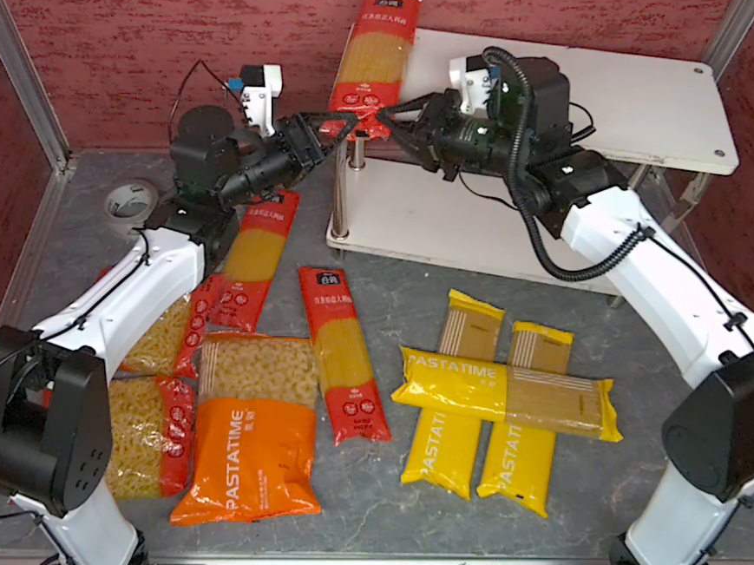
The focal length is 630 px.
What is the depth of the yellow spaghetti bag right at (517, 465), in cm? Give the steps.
Real span ≈ 9.8 cm
Edge pixels: (482, 460), (552, 470)
Apparent span = √((552 - 482)² + (470 - 460)²) = 71 px
Depth = focal length × real span / apparent span = 630 × 9.8 / 71 = 87.0 cm
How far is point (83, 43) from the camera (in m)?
1.073
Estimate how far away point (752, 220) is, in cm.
100.8
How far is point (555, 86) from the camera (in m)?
0.597
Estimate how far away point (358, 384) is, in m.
0.907
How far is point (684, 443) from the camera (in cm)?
51.1
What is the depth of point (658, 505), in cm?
60.5
